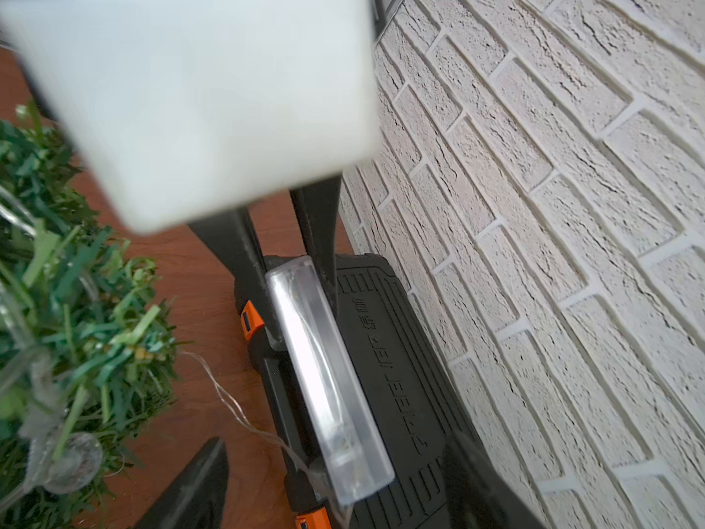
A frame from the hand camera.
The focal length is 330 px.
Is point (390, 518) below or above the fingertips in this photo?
Point (390, 518) appears below the fingertips in the photo.
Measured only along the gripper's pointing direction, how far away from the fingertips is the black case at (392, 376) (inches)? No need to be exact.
Roughly 11 in.
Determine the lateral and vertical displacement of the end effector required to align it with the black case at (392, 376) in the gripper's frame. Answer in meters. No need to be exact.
Go 0.07 m right and 0.23 m down.
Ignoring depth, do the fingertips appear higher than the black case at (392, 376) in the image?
No.
